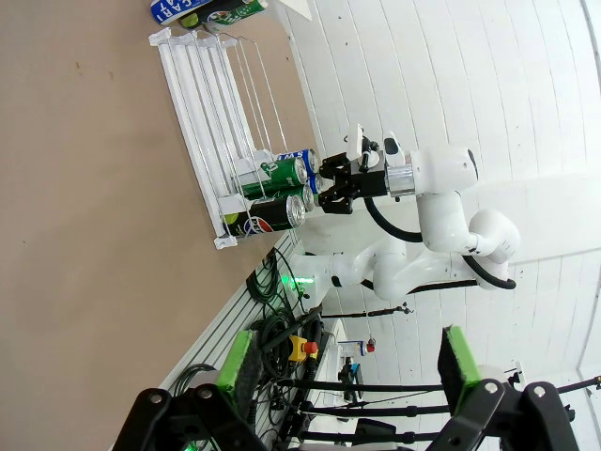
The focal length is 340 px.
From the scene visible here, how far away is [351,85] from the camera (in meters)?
1.859

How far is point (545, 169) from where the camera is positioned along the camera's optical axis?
162.9cm

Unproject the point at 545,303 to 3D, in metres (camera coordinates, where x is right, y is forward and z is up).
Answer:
(1.745, 1.925, -0.533)

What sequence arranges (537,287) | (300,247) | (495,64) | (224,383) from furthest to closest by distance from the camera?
(537,287) > (495,64) > (300,247) > (224,383)

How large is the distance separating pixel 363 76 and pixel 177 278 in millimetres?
1736

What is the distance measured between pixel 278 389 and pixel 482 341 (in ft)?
6.380

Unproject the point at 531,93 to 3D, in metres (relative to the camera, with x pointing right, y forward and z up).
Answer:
(1.334, 1.522, 0.777)

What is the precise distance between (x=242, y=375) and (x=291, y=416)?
1.008 meters

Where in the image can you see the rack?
[203, 113]

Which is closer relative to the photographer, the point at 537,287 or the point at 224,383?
the point at 224,383

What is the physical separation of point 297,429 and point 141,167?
89.3 cm

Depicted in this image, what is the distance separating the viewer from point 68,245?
1.026 feet

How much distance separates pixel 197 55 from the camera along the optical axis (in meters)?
0.555

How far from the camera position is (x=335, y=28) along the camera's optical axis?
1752mm

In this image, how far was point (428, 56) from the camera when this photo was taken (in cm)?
165.7

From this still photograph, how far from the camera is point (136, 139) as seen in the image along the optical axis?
1.391ft

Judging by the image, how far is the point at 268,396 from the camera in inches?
35.35
